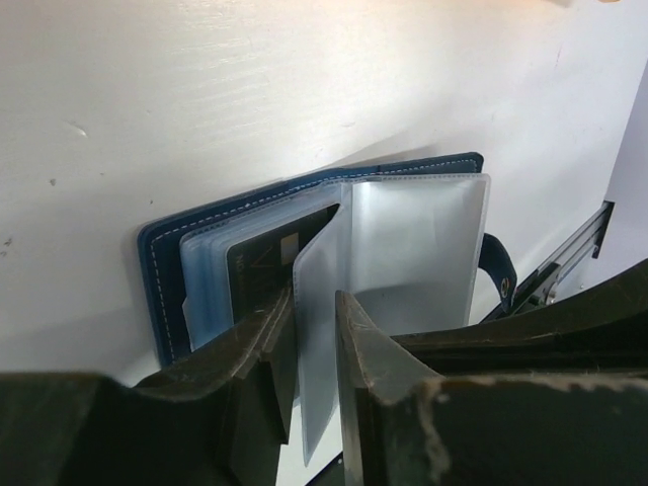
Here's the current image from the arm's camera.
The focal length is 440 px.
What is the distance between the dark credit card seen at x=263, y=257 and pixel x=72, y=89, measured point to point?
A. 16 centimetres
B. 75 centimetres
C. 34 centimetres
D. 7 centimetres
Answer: D
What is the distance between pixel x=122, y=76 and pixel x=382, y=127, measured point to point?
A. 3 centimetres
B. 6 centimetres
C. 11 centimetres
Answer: C
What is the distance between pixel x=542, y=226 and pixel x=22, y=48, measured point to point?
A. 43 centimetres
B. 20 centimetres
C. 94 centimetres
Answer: A
